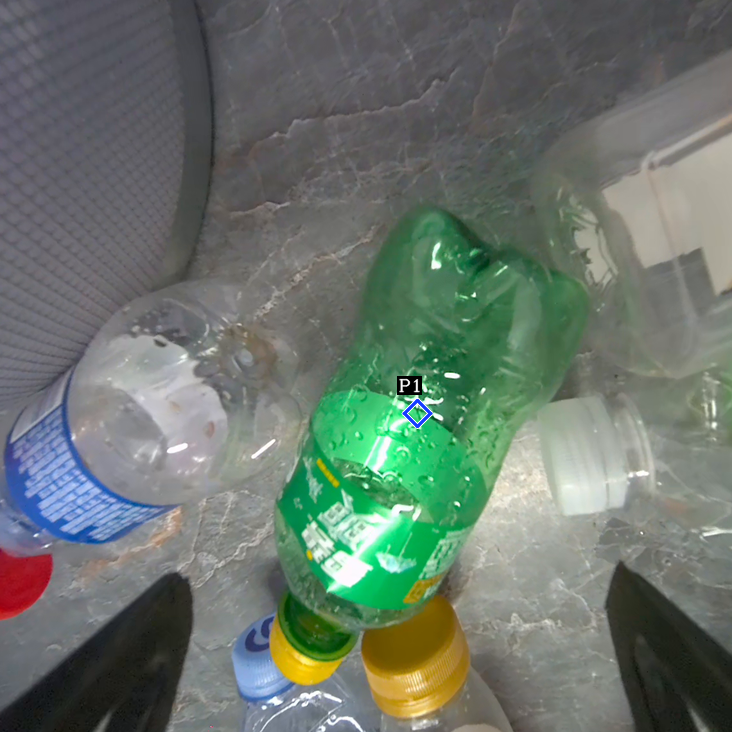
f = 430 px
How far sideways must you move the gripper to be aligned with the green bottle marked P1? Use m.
0.006 right
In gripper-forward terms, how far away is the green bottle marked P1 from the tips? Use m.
0.031
